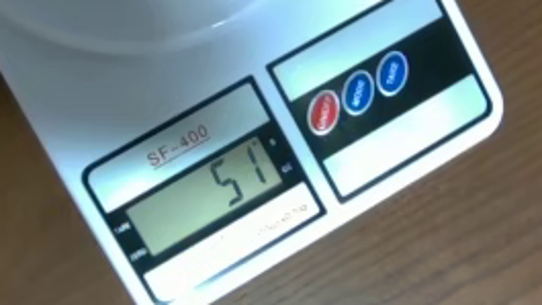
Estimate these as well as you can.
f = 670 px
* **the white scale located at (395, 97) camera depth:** 24.0 cm
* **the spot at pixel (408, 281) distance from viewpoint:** 25.3 cm
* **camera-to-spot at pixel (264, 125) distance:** 23.1 cm
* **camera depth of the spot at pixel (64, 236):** 23.9 cm
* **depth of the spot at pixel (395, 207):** 25.4 cm
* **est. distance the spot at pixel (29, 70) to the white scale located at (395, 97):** 12.7 cm
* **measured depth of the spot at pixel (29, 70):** 21.9 cm
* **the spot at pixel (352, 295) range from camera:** 25.0 cm
